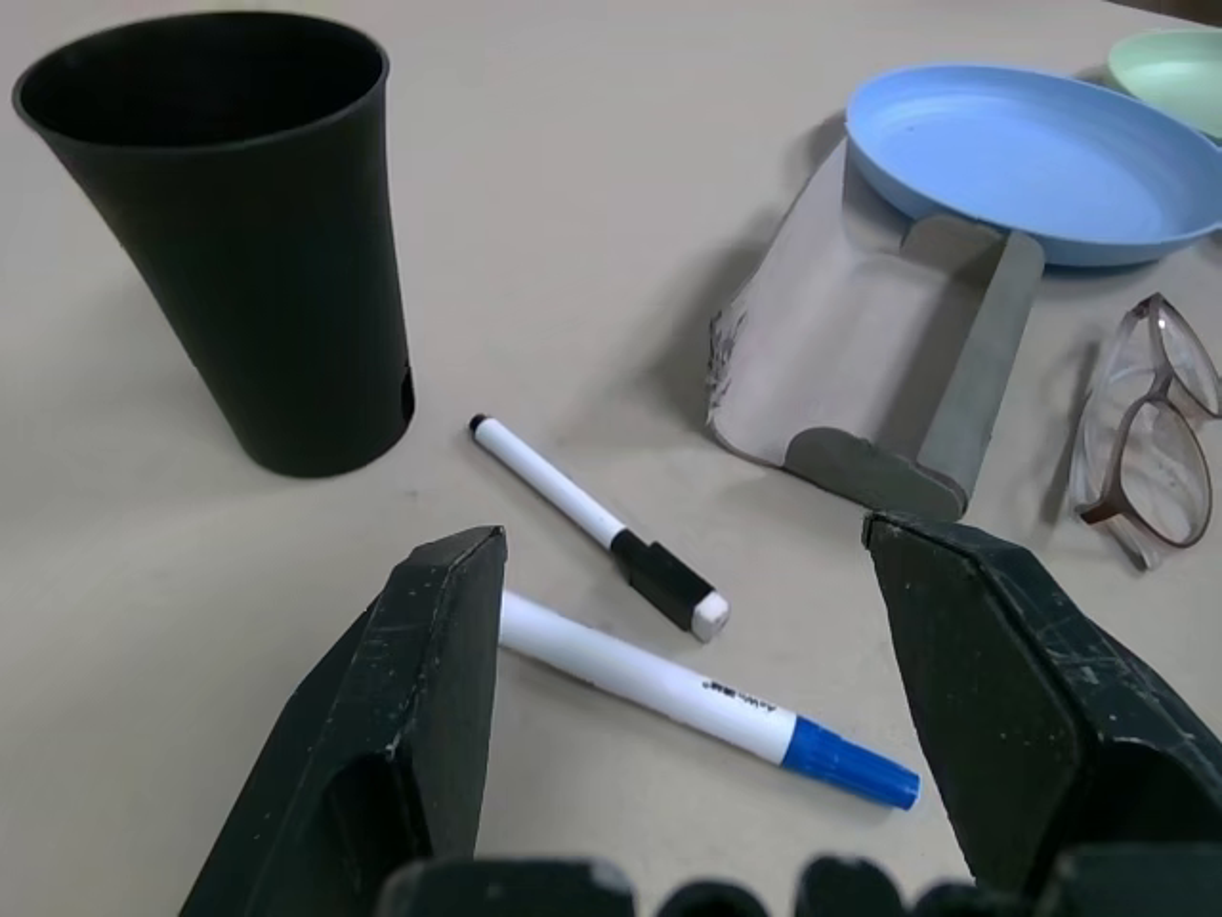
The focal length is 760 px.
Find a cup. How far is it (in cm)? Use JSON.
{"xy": [281, 266], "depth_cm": 16.8}
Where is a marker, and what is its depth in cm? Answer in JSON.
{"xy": [631, 673], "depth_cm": 17.9}
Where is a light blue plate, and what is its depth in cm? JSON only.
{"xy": [1062, 161], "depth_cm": 37.1}
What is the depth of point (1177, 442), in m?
0.244
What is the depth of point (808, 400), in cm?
25.2
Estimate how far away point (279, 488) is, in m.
0.219
